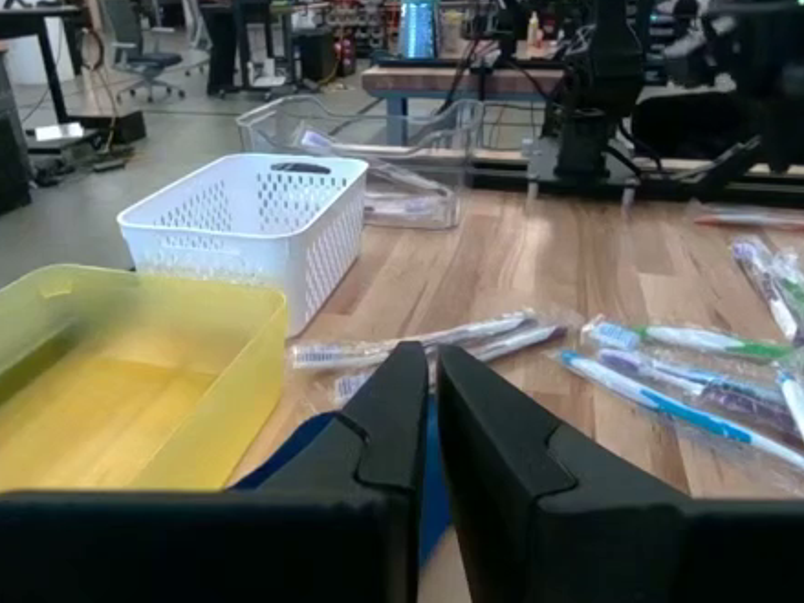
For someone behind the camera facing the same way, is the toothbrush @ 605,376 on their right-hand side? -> yes
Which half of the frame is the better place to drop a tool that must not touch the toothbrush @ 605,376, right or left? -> left
